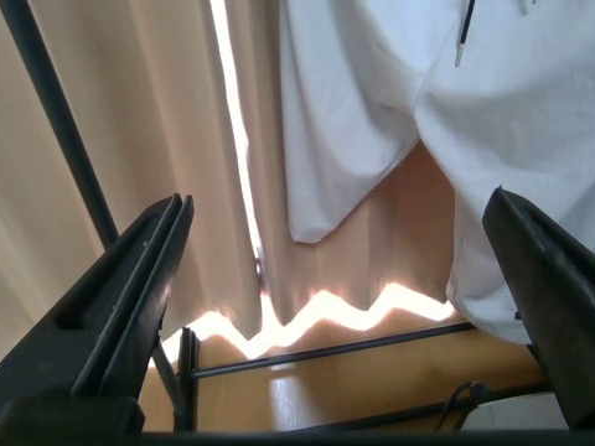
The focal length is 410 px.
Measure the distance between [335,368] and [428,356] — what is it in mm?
202

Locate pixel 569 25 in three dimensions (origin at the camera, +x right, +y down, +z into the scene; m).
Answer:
(0.231, -0.168, 0.337)

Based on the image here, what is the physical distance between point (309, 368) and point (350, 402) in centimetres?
10.9

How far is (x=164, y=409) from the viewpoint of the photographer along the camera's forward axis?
836 mm

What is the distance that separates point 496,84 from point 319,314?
2.146ft

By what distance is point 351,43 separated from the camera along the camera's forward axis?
488 mm

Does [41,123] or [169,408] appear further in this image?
[169,408]

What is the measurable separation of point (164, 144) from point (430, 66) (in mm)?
411

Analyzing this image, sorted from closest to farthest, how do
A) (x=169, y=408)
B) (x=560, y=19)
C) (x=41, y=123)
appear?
(x=560, y=19) < (x=41, y=123) < (x=169, y=408)

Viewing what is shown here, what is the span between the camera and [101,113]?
0.56 m

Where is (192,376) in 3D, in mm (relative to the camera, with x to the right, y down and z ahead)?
(-216, 315, 838)

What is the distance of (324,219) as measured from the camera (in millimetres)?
715

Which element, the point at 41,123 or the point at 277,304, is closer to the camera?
the point at 41,123

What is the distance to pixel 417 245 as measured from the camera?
33.05 inches

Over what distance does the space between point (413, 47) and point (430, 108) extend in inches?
2.65

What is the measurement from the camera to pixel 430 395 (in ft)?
2.62

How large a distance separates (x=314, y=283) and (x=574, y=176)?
1.863ft

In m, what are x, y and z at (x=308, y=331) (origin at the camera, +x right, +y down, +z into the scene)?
(0.023, 0.245, 0.917)

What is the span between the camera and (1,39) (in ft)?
1.73

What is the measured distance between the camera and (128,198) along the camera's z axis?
65.1 cm

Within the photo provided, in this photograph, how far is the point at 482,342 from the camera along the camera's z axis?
0.88 metres

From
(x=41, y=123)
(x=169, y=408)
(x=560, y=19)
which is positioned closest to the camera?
(x=560, y=19)

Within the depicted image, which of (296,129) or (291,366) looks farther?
(291,366)
